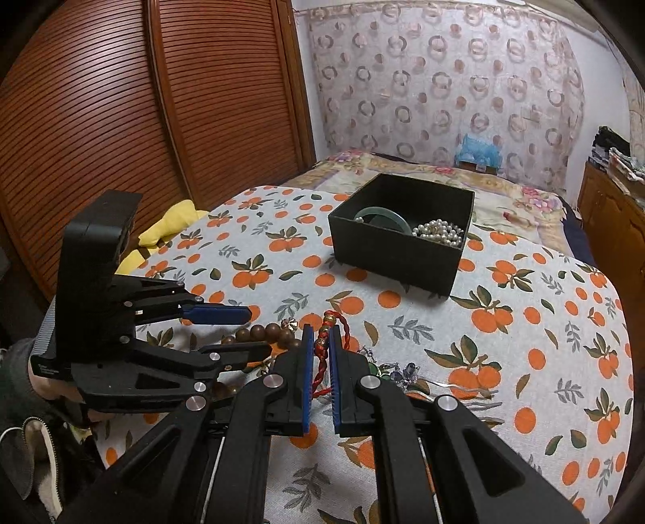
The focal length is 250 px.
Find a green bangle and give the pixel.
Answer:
(381, 213)

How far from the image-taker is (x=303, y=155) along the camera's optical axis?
1.36 metres

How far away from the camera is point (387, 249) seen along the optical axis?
0.712 feet

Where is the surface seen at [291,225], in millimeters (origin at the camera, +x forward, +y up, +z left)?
(345, 66, 42)

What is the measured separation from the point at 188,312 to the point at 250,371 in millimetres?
68

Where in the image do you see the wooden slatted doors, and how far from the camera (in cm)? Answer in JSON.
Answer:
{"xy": [161, 100], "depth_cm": 58.3}

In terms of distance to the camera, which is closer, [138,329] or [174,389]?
[174,389]

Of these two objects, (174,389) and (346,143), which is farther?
(346,143)

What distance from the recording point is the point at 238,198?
0.46 metres

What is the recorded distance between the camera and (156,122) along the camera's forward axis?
0.63 m

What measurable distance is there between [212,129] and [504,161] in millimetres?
1986

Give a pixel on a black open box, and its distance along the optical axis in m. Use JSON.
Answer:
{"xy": [398, 238], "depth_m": 0.201}

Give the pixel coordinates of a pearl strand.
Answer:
[439, 231]

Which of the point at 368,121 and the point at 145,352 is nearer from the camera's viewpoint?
the point at 145,352

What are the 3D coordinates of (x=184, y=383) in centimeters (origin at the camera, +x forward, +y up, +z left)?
(11.2, -6.2, 7.6)

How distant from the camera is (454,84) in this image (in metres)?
1.26

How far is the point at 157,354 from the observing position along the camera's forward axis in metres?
0.12

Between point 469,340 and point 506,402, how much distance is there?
63 millimetres

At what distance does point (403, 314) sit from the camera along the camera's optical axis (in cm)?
20.6

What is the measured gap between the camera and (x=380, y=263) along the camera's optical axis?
0.23 metres

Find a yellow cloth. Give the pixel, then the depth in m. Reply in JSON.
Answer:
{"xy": [169, 225], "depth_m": 0.590}

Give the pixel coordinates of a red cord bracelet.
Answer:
(322, 356)

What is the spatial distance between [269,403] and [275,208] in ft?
1.18
